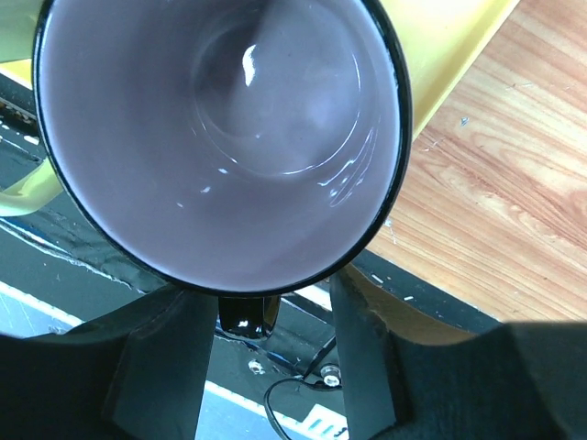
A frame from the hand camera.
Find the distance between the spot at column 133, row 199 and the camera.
0.095 meters
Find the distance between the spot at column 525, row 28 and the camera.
0.135 meters
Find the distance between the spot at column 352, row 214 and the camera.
0.089 meters
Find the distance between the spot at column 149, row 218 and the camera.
0.096 meters
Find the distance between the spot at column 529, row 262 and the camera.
0.180 meters
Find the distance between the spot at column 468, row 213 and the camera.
0.172 meters
